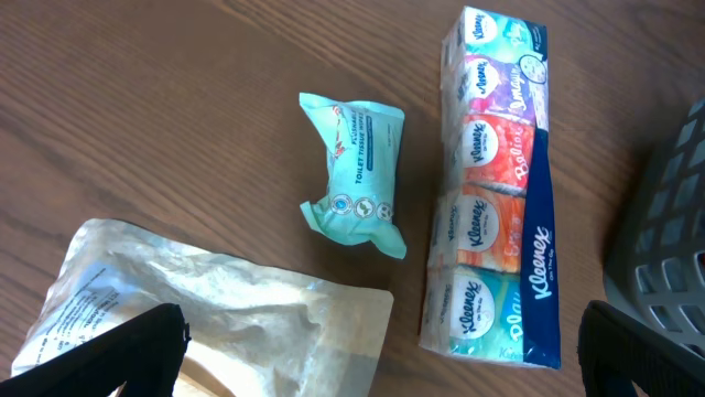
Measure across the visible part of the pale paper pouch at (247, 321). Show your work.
True size ≈ 21.1 cm
Edge pixels: (48, 296), (382, 339)
Size in the image = √((382 − 48)² + (339 − 296)²) = 337 px
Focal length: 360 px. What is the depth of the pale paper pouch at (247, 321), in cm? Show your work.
Distance = focal length × true size / size in the image = 360 × 21.1 / 337 = 22.5 cm
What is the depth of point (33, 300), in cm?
23.9
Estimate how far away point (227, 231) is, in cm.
26.6
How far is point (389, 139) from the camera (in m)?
0.27
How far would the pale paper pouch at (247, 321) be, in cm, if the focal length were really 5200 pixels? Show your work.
Distance = focal length × true size / size in the image = 5200 × 21.1 / 337 = 325.6 cm
